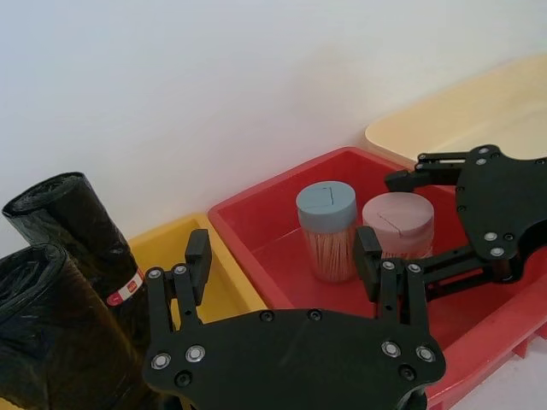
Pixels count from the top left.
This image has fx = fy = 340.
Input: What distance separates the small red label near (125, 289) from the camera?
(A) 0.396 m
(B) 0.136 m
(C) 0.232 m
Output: (C)
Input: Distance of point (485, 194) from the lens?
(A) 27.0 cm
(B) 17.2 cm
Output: (B)
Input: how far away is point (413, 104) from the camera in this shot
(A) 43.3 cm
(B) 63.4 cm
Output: (A)
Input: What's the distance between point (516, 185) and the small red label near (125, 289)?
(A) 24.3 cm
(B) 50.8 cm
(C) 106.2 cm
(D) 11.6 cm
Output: (A)
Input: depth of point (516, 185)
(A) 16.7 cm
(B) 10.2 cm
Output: (A)
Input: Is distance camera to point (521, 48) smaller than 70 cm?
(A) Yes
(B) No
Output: (A)
